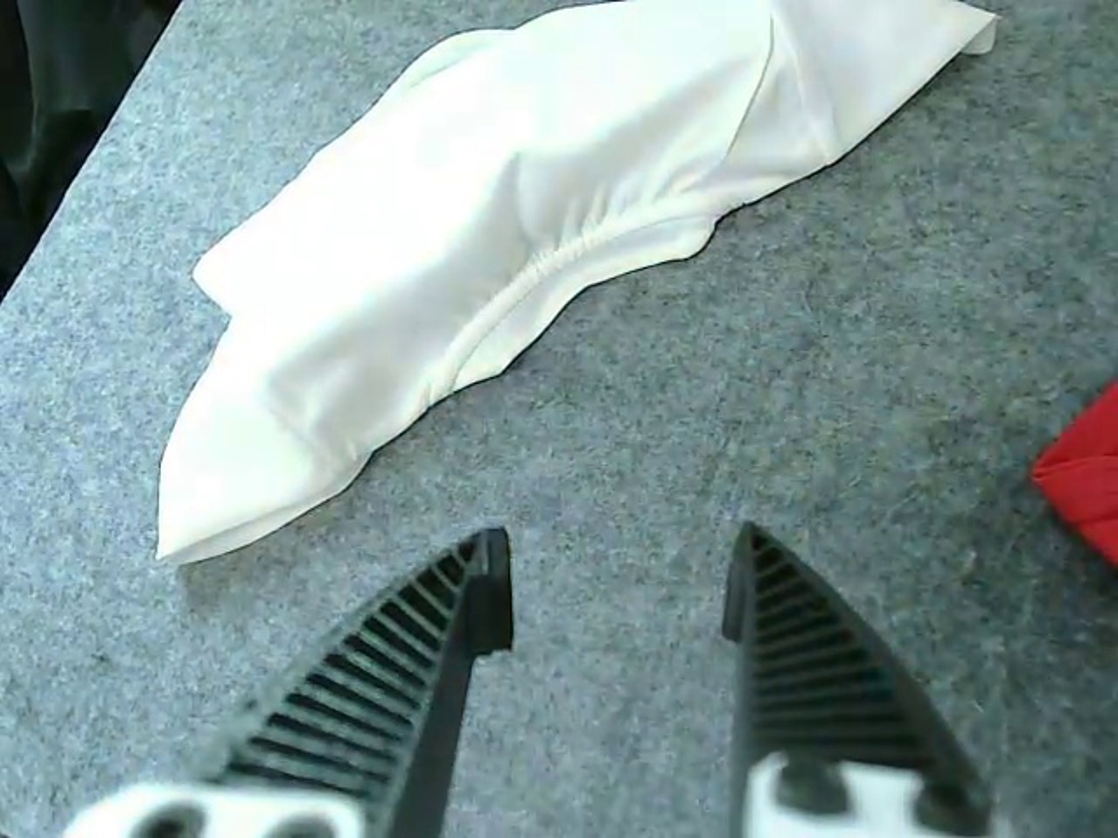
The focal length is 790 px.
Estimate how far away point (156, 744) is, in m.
0.318
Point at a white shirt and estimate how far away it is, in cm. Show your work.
Location: (524, 210)
Opposite edges: (423, 56), (581, 292)
Apparent size = √((581 − 423)² + (292 − 56)²) = 284 px
Physical size ≈ 11.7 cm
Depth = focal length × physical size / apparent size = 790 × 11.7 / 284 = 32.5 cm
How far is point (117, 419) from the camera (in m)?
0.371
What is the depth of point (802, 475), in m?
0.295
